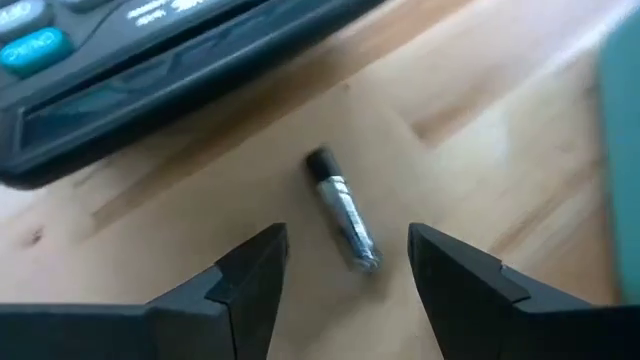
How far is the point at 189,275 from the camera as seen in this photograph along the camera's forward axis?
10.4 centimetres

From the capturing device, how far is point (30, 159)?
0.065m

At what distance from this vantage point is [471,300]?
0.071 m

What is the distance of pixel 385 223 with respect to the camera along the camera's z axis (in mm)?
115

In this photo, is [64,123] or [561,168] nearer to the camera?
[64,123]

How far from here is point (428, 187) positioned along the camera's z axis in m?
0.121

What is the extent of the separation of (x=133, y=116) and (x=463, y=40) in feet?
0.444

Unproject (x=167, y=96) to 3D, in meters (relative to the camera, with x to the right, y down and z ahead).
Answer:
(-0.034, -0.019, 0.070)

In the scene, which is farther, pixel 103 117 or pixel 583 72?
pixel 583 72

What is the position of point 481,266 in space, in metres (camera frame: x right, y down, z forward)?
(0.037, 0.019, 0.074)

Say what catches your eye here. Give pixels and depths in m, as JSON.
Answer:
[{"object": "dark calculator", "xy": [150, 61], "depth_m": 0.087}, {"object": "small silver-and-black battery", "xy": [342, 209], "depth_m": 0.110}]

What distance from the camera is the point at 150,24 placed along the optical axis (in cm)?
9.2

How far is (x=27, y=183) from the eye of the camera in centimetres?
6.6

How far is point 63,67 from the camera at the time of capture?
0.284ft

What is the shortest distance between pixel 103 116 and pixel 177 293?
41mm

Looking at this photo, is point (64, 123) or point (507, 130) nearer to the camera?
point (64, 123)

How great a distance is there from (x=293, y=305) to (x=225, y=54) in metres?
0.076

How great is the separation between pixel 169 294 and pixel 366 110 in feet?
0.311
